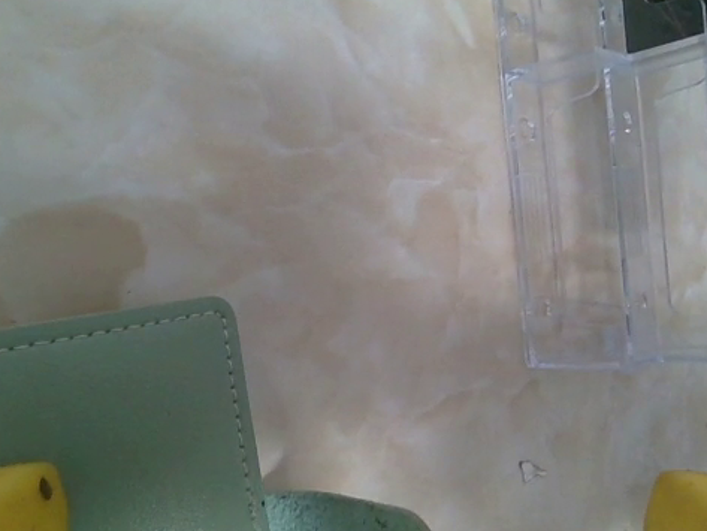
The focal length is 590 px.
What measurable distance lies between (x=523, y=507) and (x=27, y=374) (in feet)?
0.528

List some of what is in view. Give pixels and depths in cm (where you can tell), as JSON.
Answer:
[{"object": "clear tray", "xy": [570, 217]}, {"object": "green card holder", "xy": [76, 427], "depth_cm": 9.7}, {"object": "tabletop", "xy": [256, 142], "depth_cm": 13.8}]

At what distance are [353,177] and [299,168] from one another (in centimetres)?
1.7

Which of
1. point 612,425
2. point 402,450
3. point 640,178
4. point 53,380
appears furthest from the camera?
point 612,425

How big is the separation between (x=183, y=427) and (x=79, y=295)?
0.032m

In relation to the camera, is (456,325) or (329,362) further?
(456,325)

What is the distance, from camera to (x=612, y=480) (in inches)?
9.07

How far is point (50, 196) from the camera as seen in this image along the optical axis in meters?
0.109

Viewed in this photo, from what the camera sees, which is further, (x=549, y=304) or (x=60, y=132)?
(x=549, y=304)

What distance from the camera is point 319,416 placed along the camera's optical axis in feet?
0.472

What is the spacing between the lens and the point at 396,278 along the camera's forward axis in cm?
16.3

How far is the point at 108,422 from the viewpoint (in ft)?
0.328

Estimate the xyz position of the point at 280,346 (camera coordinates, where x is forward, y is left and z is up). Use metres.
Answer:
(0.138, 0.017, -0.019)

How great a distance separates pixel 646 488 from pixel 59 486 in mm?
240

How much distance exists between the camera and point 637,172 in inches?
8.11

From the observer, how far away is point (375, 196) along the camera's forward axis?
0.160m

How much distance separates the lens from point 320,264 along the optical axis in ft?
0.483

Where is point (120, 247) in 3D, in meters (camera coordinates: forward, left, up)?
(0.116, 0.046, 0.004)
